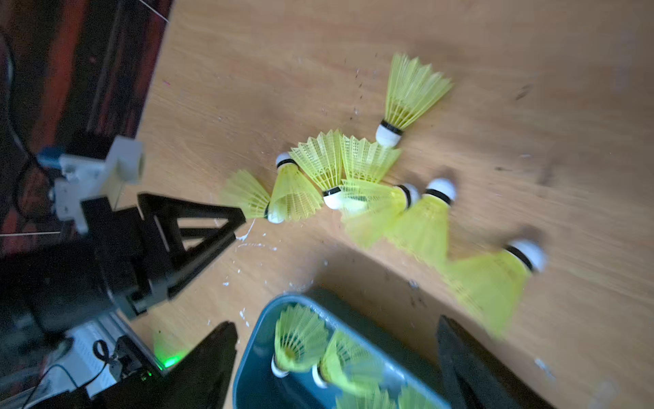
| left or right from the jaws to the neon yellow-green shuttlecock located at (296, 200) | Left |
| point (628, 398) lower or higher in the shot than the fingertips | Lower |
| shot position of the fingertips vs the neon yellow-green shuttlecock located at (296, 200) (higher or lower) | Lower |
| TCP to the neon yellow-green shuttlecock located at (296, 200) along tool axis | 0.19 metres |
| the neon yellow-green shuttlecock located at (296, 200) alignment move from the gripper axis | Left: 0.04 metres, down: 0.03 metres |
